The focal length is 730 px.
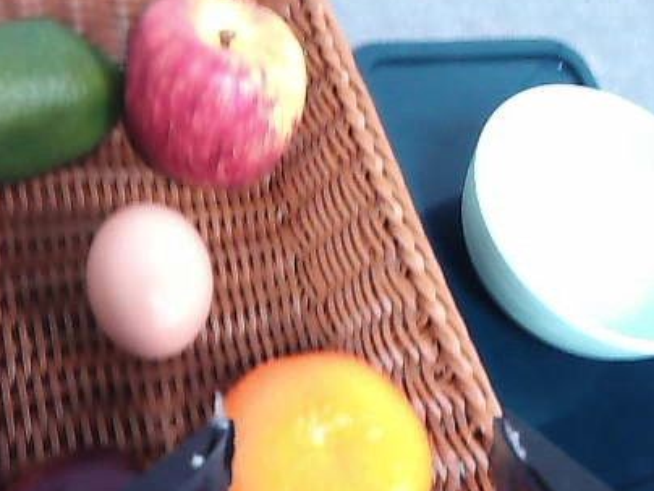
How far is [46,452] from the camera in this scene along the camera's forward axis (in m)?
0.26

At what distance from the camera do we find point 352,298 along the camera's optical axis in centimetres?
30.2

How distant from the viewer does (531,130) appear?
1.192ft

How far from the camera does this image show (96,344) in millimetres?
284

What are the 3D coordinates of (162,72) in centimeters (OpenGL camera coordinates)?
(-6.0, 6.3, -27.5)

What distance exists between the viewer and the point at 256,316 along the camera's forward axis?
1.013 feet

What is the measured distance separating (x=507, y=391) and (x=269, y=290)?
4.71 inches

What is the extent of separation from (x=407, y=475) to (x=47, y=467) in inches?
4.19

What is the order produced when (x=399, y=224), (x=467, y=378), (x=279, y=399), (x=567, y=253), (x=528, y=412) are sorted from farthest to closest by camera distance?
(x=567, y=253), (x=528, y=412), (x=399, y=224), (x=467, y=378), (x=279, y=399)

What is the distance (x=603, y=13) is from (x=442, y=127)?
0.601ft

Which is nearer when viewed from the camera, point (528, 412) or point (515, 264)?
point (515, 264)

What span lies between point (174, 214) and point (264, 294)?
55 millimetres

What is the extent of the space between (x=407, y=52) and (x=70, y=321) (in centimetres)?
23.6

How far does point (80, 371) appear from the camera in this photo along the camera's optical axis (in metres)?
0.28

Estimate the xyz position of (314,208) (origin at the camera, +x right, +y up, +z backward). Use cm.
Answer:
(-0.5, 1.6, -32.1)

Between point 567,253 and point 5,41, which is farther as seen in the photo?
point 567,253

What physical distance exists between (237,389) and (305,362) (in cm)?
2.4

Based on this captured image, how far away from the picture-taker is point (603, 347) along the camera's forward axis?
296mm

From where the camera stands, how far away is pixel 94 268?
265mm

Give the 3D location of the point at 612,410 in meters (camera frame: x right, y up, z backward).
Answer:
(0.138, -0.080, -0.346)

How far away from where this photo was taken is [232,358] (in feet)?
0.97

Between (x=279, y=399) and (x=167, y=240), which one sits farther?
(x=167, y=240)

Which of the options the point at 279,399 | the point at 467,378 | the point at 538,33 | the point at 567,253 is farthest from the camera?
the point at 538,33
